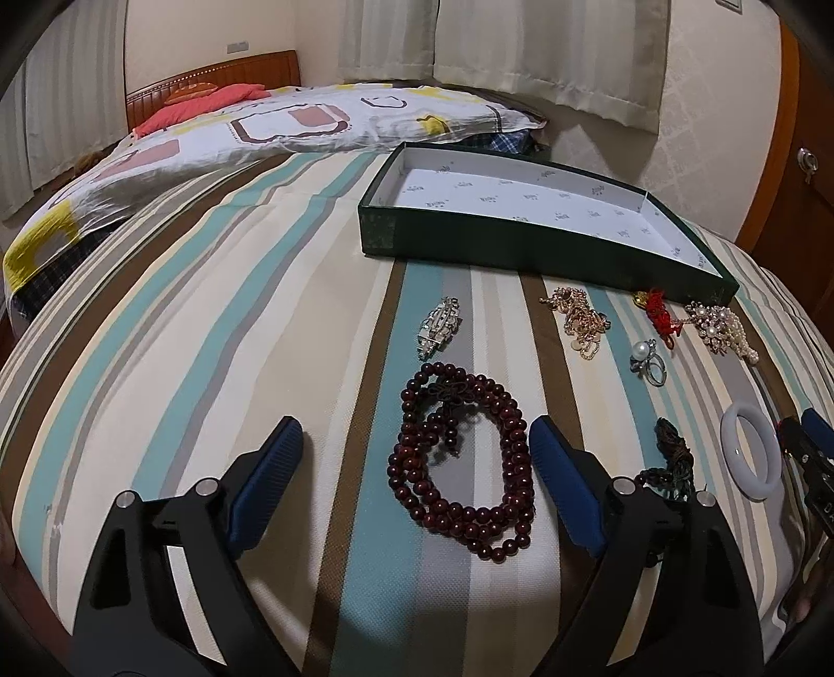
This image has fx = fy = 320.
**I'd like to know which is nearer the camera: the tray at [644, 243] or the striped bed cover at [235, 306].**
the striped bed cover

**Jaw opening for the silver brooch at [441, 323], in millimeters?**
17 millimeters

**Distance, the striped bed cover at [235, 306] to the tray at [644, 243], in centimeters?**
37.3 centimeters

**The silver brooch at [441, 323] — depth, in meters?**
0.162 meters

